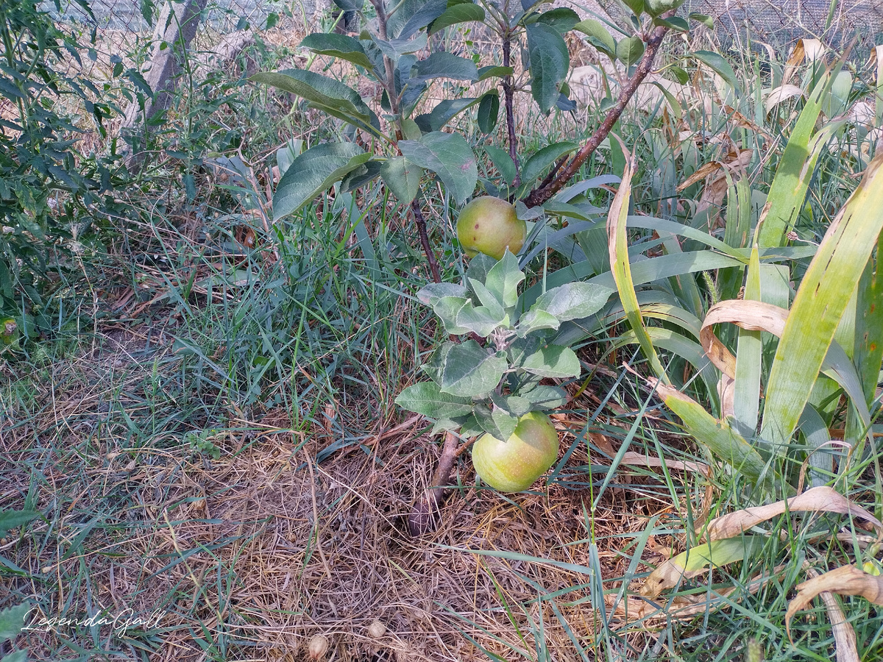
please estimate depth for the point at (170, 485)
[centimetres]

78.7

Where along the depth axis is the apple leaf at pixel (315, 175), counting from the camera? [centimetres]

63.0

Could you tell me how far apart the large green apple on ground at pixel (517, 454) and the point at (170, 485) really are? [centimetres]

39.8

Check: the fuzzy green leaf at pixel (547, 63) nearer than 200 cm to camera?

Yep

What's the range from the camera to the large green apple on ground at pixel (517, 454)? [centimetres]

61.9

